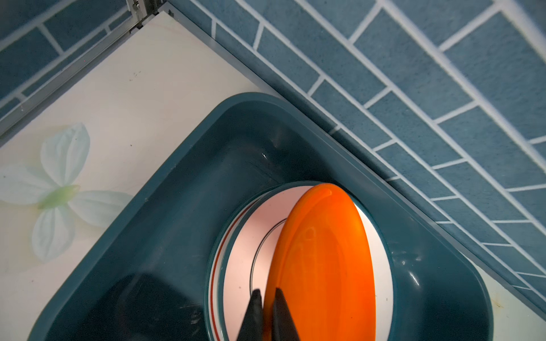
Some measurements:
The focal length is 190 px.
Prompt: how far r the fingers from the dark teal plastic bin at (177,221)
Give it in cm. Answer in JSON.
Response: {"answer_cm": 13.4}

